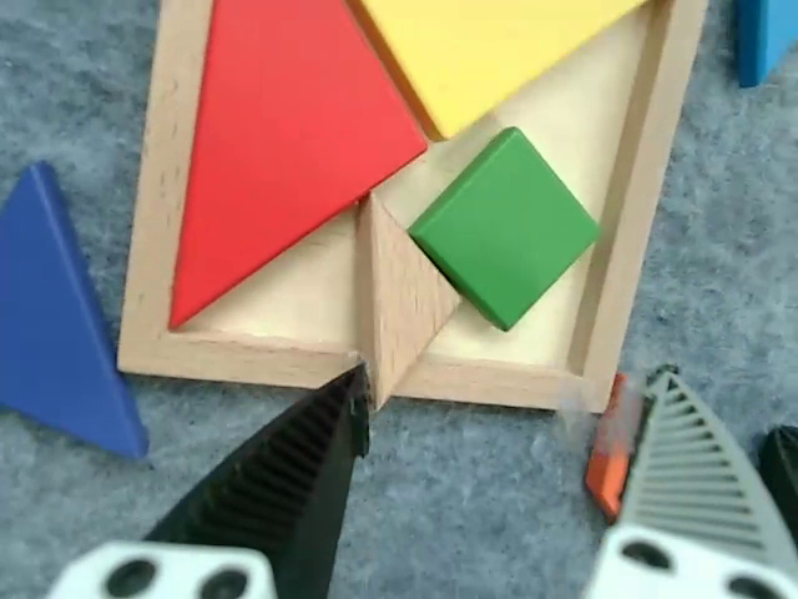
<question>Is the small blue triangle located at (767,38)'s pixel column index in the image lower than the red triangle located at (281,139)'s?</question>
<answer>no</answer>
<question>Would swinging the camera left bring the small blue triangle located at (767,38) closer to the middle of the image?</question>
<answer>no</answer>
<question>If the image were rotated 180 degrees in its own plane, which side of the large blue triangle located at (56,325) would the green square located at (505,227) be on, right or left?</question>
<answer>left</answer>
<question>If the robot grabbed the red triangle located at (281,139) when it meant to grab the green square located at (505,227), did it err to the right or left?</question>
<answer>left</answer>
